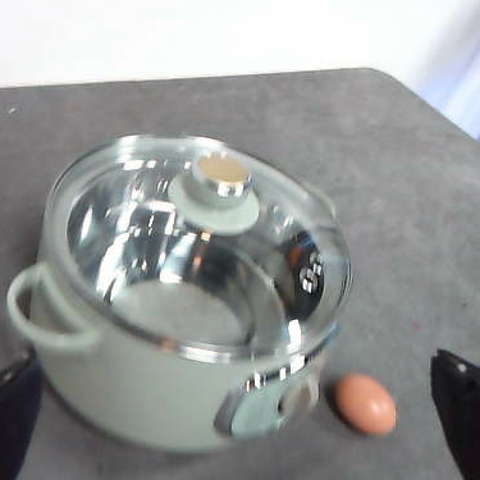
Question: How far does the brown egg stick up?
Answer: 0.035 m

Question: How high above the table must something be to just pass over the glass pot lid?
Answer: 0.196 m

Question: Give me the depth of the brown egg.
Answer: 0.509 m

